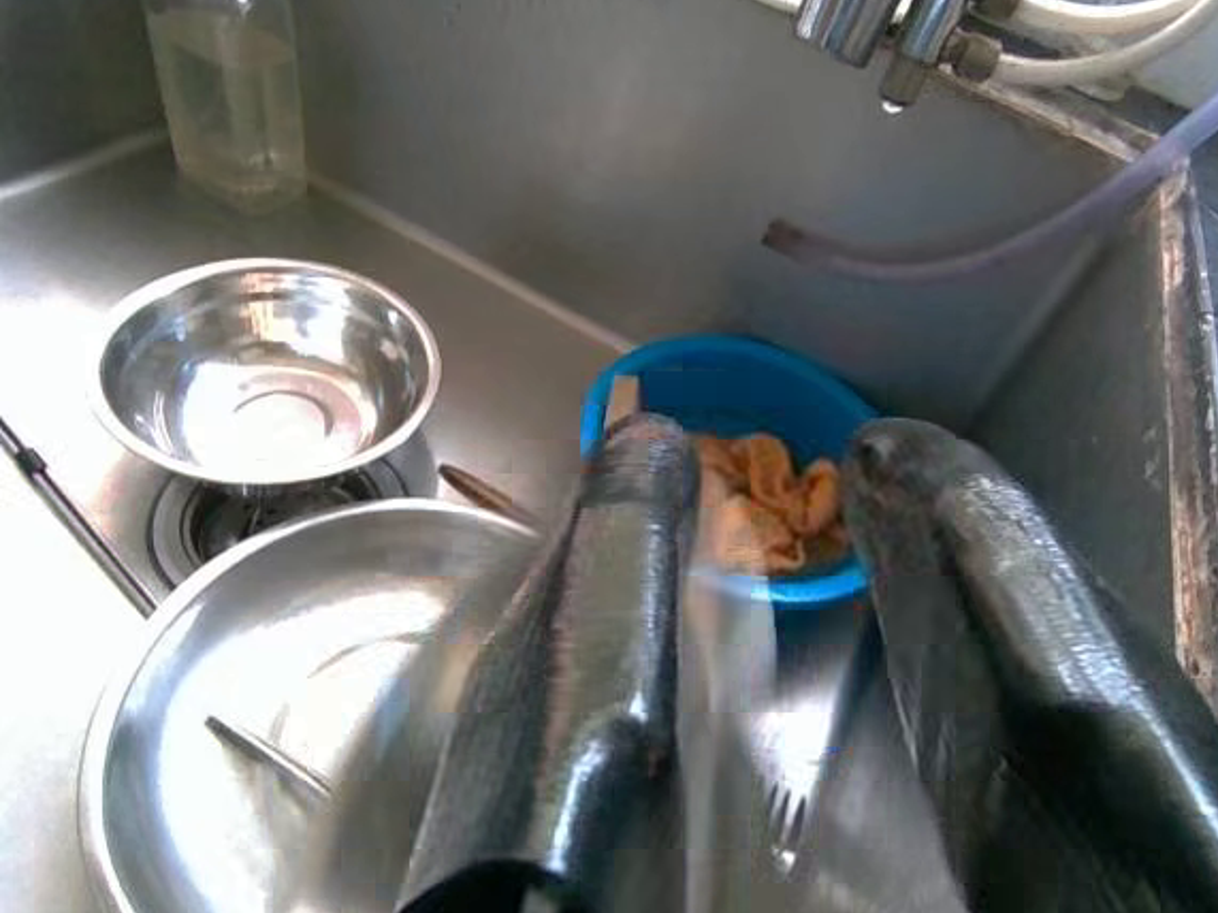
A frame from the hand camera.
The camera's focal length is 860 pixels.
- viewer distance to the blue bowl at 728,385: 455 mm.
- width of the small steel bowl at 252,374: 140 mm.
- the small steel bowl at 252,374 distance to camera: 421 mm.
